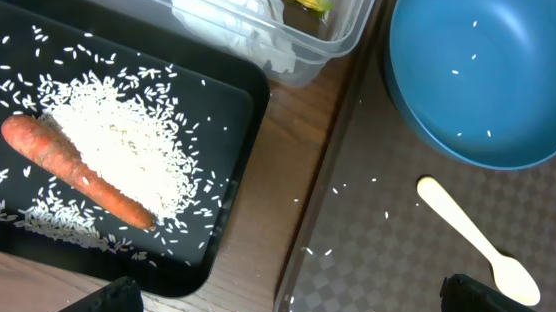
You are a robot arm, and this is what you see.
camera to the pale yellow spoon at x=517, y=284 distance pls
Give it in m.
0.311
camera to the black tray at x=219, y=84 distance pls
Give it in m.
0.286
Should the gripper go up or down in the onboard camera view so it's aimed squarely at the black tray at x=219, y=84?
up
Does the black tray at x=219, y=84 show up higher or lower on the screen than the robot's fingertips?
higher
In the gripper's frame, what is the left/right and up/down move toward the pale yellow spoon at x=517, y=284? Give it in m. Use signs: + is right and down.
0.221, 0.157
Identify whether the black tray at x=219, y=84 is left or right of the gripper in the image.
left
